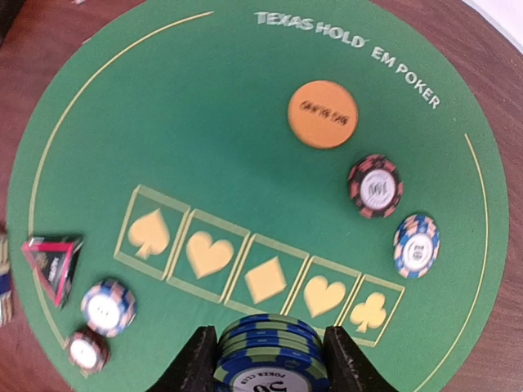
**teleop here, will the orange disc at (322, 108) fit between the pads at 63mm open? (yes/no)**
Yes.

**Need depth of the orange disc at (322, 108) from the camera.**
Looks like 187mm.

